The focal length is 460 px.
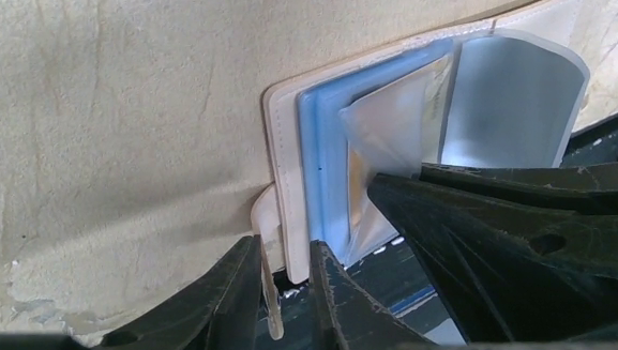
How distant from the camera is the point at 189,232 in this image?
16.8cm

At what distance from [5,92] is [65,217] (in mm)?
43

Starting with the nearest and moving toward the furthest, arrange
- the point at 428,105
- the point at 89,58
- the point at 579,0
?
the point at 89,58
the point at 428,105
the point at 579,0

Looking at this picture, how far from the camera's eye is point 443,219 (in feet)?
0.538

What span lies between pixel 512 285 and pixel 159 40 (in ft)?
0.437

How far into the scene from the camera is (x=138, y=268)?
16.5 cm

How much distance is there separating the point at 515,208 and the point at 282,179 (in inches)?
3.25

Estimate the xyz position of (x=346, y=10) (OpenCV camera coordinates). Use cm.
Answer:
(1.3, -5.5, 15.3)

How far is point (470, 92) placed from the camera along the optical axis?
198 mm

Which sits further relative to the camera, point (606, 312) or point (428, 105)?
point (428, 105)

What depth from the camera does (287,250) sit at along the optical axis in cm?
20.1

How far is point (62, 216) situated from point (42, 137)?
28 millimetres

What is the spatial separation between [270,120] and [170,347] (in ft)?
0.335

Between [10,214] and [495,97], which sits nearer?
[10,214]

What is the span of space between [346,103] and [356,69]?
0.013m

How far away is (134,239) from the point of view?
157mm

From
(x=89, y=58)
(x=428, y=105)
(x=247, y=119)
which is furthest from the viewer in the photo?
(x=428, y=105)

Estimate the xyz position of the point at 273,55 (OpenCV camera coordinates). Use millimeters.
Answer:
(-11, -38, 147)

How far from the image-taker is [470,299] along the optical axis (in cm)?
17.0

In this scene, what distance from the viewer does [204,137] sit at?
0.149 m

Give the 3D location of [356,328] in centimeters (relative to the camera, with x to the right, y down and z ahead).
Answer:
(0.8, 2.6, 7.8)

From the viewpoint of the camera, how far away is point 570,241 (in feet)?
0.406
